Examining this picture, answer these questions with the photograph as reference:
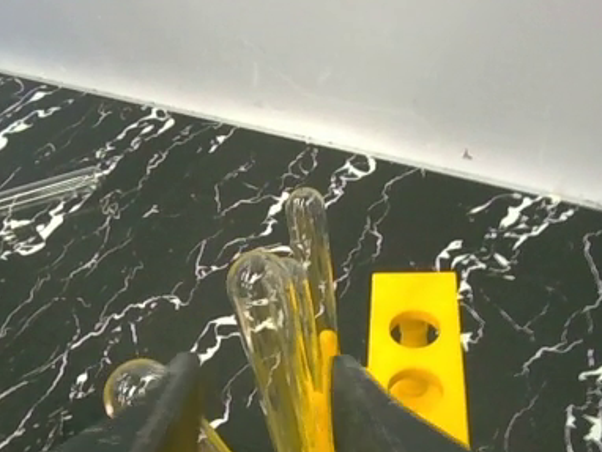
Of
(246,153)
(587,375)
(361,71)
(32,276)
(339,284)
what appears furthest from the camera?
(246,153)

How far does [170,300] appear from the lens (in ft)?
1.381

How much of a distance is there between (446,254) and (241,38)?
0.264 meters

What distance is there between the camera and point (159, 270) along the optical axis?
446mm

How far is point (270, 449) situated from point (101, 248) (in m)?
0.223

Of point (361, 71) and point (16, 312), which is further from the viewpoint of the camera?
point (361, 71)

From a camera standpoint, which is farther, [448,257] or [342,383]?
[448,257]

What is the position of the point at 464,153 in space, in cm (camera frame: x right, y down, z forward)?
(12.9, -5.7, 50.6)

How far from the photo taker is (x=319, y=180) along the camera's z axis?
1.667ft

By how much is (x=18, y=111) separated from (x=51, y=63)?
78 millimetres

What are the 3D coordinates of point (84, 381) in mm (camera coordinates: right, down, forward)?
(-136, 98, 374)

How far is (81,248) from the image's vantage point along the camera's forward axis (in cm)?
47.2

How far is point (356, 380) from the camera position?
0.118 m

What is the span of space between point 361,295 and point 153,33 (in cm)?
34.4

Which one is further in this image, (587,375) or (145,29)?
(145,29)

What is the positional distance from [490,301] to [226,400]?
17.9 cm

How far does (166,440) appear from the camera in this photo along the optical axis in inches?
3.74

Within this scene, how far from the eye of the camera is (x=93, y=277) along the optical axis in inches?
17.49

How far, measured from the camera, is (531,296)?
1.302 feet

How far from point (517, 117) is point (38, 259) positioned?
37.6 cm

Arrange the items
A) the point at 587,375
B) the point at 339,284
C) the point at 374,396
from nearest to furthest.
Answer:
the point at 374,396 → the point at 587,375 → the point at 339,284

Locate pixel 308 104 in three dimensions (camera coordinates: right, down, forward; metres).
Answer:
(0.006, -0.105, 0.556)

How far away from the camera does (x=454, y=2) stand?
0.442 meters
